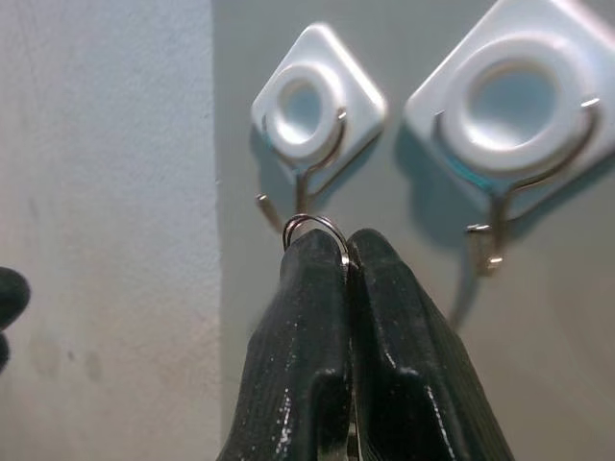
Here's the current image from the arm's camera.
[INFO] point (191, 38) depth: 17.3 cm
[INFO] greater camera distance (point (101, 431), point (265, 345)): Point (101, 431)
[INFO] point (559, 176) distance from viewpoint: 8.7 cm
[INFO] measured depth of point (433, 314): 6.8 cm
[INFO] measured depth of point (243, 127): 15.6 cm
[INFO] point (433, 314) to point (594, 227) straight line: 4.8 cm
